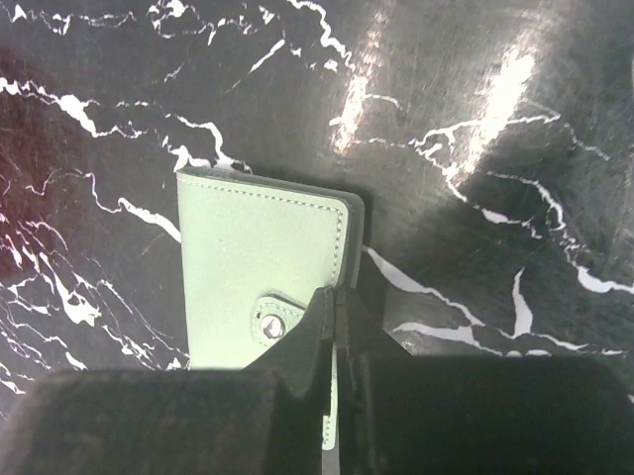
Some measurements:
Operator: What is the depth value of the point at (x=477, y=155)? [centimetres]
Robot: Looks like 12.4 cm.
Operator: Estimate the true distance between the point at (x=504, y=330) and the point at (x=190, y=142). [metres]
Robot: approx 0.141 m
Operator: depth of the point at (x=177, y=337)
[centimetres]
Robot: The point at (x=177, y=337) sits about 22.9 cm away.
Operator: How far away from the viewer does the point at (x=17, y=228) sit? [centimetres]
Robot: Approximately 28.3 cm.
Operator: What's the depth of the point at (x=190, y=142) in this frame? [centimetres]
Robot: Roughly 18.2 cm.
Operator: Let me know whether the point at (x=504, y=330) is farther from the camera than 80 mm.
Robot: yes
